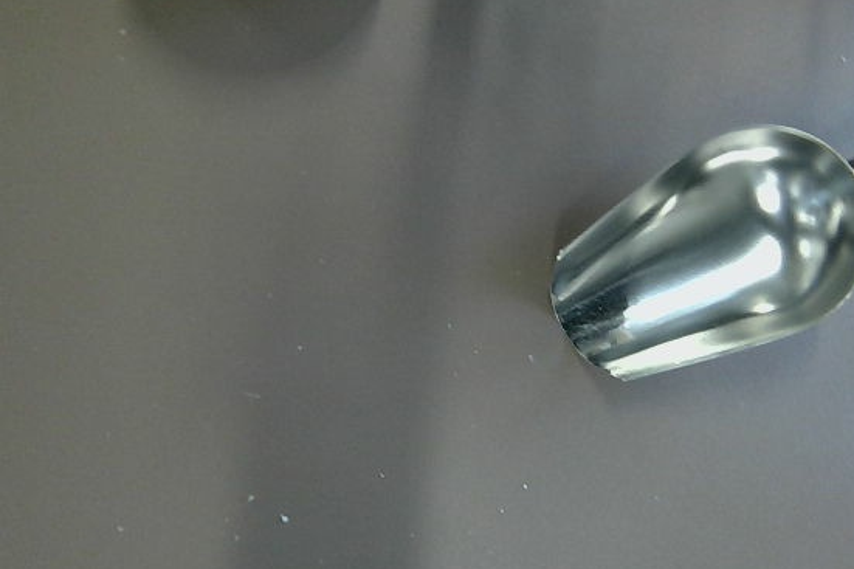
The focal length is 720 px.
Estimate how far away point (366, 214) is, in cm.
36.6
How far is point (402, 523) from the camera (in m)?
0.353
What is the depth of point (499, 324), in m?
0.362
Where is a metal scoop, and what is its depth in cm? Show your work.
Pixel: (741, 244)
Edges: (752, 129), (808, 326)
Apparent size = √((808 - 752)² + (326 - 129)²) = 205 px
True size ≈ 9.5 cm
Depth = focal length × true size / apparent size = 720 × 9.5 / 205 = 33.4 cm
